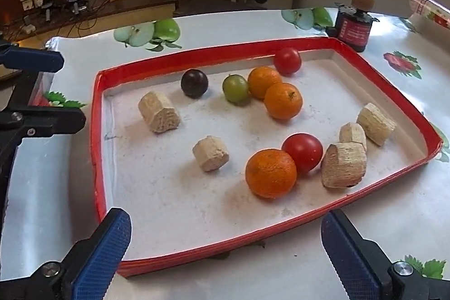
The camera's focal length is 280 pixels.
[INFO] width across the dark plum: 28 millimeters.
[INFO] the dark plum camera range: 270 millimeters.
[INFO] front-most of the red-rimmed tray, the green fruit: The red-rimmed tray.
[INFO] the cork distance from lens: 329 millimeters.
